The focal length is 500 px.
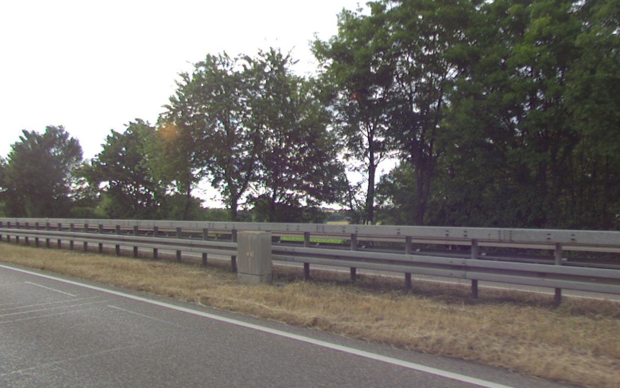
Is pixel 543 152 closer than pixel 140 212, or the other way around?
pixel 543 152

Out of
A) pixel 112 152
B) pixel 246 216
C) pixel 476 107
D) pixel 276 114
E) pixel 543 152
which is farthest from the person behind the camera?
pixel 112 152

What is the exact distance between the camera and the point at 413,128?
2151 centimetres

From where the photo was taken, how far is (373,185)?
2675 centimetres

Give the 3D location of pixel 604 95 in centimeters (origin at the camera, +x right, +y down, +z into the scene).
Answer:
(911, -297, 1498)

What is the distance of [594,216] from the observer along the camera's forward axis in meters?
18.1

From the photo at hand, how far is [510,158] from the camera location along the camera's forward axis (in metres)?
19.8

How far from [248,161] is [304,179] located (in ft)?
12.8

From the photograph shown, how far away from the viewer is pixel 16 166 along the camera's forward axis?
188 ft

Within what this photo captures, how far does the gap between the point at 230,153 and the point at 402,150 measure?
11.3m

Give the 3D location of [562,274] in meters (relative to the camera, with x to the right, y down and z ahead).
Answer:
(3.46, 1.07, 6.64)

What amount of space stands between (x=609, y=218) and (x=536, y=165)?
4.52 m

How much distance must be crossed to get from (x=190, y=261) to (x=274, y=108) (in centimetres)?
1494

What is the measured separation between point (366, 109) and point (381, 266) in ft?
54.2

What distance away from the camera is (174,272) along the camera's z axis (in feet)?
42.0

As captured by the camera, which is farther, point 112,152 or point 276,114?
point 112,152

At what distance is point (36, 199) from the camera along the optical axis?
2286 inches

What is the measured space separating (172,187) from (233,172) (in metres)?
12.5

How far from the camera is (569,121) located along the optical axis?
16.3 m

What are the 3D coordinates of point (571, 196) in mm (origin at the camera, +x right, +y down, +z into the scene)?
(11349, 89, 21053)

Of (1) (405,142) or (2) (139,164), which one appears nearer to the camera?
(1) (405,142)

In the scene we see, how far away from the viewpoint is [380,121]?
2238 centimetres

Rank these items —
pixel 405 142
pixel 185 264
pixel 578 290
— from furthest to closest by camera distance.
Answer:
pixel 405 142 → pixel 185 264 → pixel 578 290
